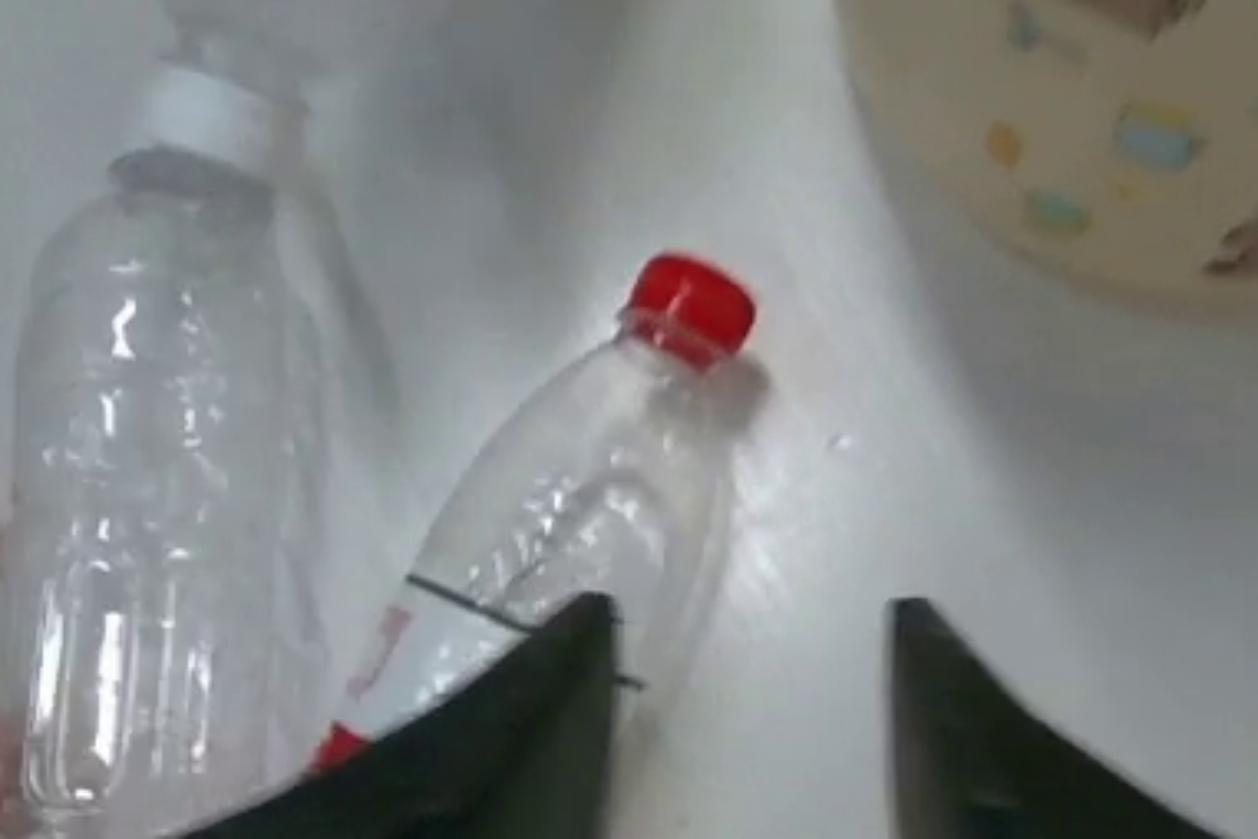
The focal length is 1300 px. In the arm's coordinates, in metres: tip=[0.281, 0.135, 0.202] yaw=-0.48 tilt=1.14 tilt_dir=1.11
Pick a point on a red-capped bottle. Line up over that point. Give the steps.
Red-capped bottle: pixel (576, 520)
Spot straight below the gripper: (798, 736)
Gap right in the picture ~ -0.054 m
Gap up in the picture ~ 0.049 m
Picture right, in the arm's axes = (cos(yaw), sin(yaw)) = (cos(-0.48), sin(-0.48)) = (0.887, -0.462)
Picture up, in the arm's axes = (-sin(yaw), cos(yaw)) = (0.462, 0.887)
Move = gap right * picture right + gap up * picture up = -0.054 * (0.887, -0.462) + 0.049 * (0.462, 0.887) = (-0.025, 0.068) m
Target = tip + move = (0.281, 0.135) + (-0.025, 0.068) = (0.256, 0.203) m
Distance to move = sqrt((-0.025)**2 + 0.068**2) = 0.072 m
Lined up to begin with (within 0.02 m)? 0.072 >= 0.02, so no
